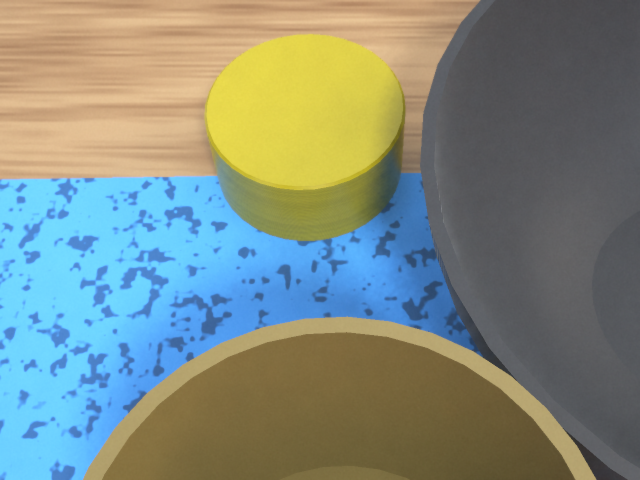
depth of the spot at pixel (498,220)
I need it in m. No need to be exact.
0.23 meters
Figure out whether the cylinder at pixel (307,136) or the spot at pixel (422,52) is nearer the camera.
the cylinder at pixel (307,136)
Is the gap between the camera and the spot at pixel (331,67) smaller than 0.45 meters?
yes
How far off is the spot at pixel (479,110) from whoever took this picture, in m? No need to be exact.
0.22 meters
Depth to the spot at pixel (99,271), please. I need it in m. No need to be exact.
0.25 meters
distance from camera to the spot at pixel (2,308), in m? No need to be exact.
0.25 meters
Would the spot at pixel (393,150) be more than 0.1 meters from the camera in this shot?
yes
